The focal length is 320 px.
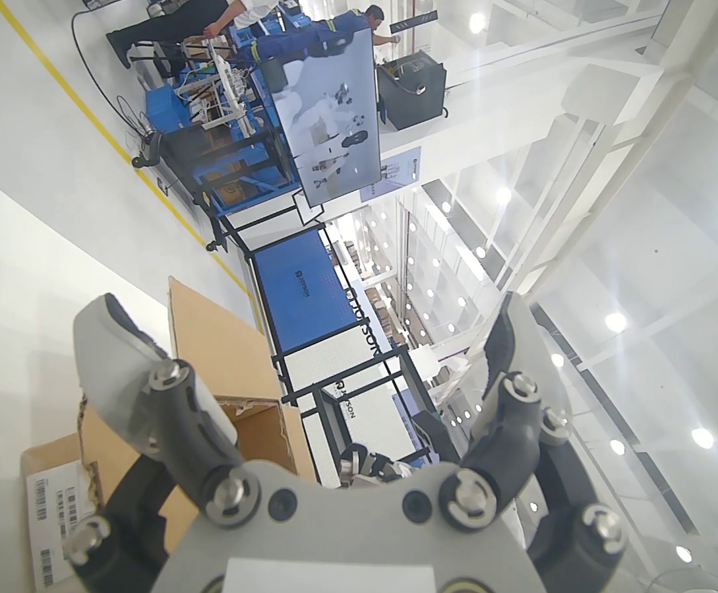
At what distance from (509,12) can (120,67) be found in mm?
7852

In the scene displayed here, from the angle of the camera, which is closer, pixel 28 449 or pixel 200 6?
pixel 28 449

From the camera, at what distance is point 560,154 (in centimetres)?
589.4

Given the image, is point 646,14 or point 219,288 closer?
point 219,288

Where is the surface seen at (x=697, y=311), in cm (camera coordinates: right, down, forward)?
(645.5, 30.2, 572.9)

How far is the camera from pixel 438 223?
7.089 metres

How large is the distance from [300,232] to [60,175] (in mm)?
2953

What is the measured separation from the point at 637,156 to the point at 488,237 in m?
3.063

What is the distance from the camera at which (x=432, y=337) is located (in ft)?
25.109

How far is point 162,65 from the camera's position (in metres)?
3.052

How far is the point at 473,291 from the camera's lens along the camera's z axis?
740.2 cm

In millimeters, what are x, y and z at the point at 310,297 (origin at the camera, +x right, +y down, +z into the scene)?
(-583, 15, 3770)

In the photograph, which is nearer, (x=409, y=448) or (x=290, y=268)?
(x=409, y=448)

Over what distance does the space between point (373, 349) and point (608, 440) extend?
26.080ft

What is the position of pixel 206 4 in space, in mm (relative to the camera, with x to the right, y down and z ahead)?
(-1315, -2516, 2446)

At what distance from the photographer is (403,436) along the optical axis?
3.081 m

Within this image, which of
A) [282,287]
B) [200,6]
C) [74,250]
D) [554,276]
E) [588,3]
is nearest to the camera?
[74,250]

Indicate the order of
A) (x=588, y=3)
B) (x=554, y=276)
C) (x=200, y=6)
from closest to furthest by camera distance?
1. (x=200, y=6)
2. (x=588, y=3)
3. (x=554, y=276)

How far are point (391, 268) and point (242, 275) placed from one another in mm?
4220

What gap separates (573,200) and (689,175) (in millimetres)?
1818

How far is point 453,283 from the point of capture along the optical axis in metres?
7.480

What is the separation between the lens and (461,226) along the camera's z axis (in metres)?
7.380

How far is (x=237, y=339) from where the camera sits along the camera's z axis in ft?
1.434
